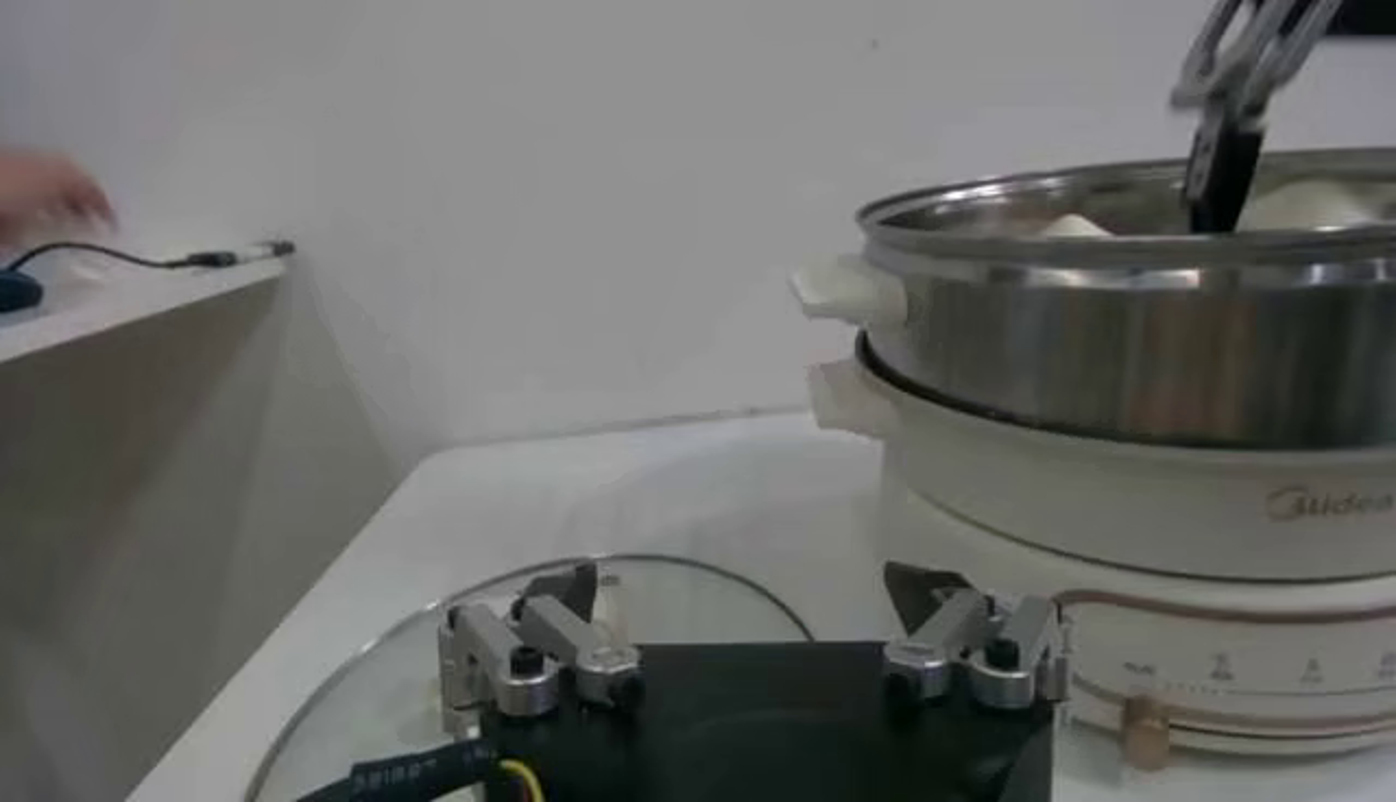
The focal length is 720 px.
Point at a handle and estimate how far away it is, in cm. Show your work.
Location: (845, 290)
Endpoints: (792, 290), (904, 290)
Size in pixels = 904 - 792 = 112 px
Physical size ≈ 5.3 cm
Depth = focal length · physical size / size in pixels = 720 · 5.3 / 112 = 34.1 cm
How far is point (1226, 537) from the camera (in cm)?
25.7
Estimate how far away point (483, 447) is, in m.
0.719
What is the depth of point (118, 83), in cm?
61.1
